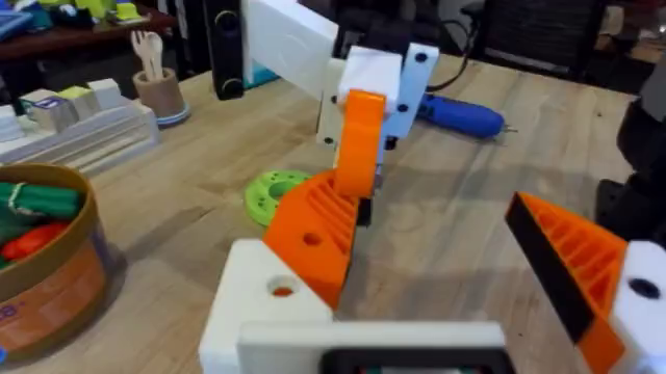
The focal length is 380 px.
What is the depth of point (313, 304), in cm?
10.1
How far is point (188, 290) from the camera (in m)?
0.341
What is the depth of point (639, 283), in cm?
11.0
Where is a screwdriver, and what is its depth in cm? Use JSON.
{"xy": [470, 118], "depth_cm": 56.8}
